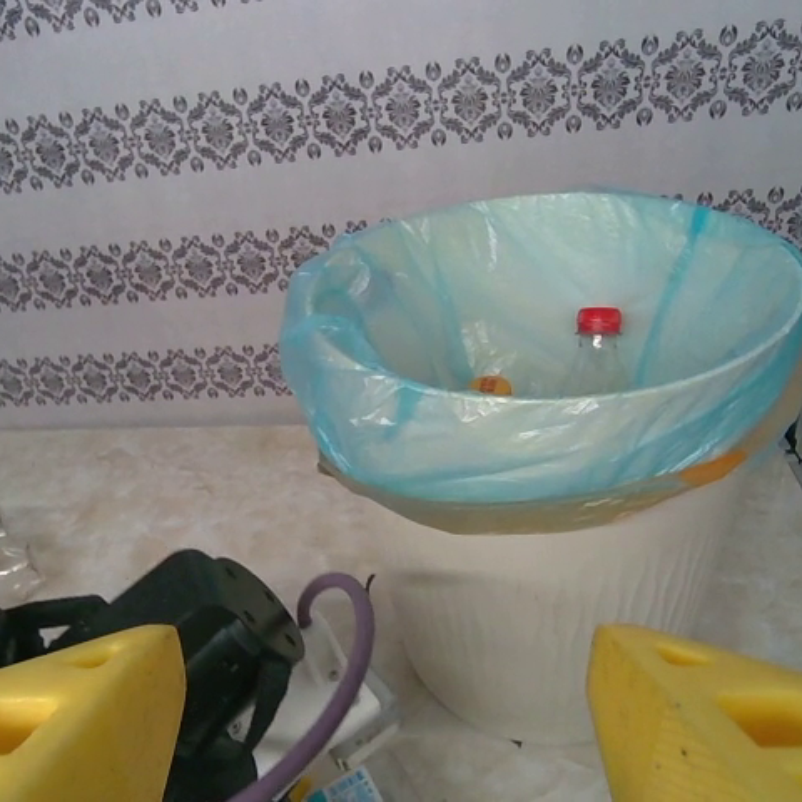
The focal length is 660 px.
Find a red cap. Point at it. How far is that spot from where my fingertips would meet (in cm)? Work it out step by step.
Where the fingertips would meet: at (385, 656), depth ≈ 9.3 cm
Red cap: at (593, 318), depth ≈ 46.6 cm
Forward = object depth - fingertip depth = 46.6 - 9.3 = 37.3 cm
Right of the fingertips ≈ 15.0 cm
Down from the fingertips ≈ -9.9 cm
Straight-line distance = √(forward² + right² + down²) = √(37.3² + 15.0² + (-9.9)²) = 41.4 cm
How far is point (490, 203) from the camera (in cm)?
46.7
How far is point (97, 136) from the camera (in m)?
0.639
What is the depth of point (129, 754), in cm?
7.6
